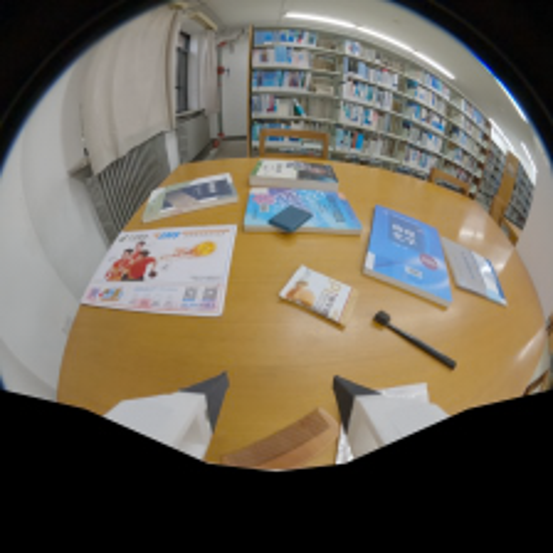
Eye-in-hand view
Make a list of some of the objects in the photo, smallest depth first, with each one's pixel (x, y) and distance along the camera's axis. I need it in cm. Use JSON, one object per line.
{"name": "wooden chair", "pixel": [292, 448], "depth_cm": 17.6}
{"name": "black toothbrush", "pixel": [383, 317], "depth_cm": 28.5}
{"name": "blue book", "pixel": [406, 253], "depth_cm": 39.3}
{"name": "dark blue small box", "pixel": [290, 218], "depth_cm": 43.3}
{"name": "blue book", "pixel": [332, 213], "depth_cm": 46.8}
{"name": "gray book", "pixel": [213, 191], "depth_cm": 53.4}
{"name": "wooden chair", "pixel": [265, 134], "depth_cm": 97.4}
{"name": "metal radiator", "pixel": [127, 183], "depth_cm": 128.5}

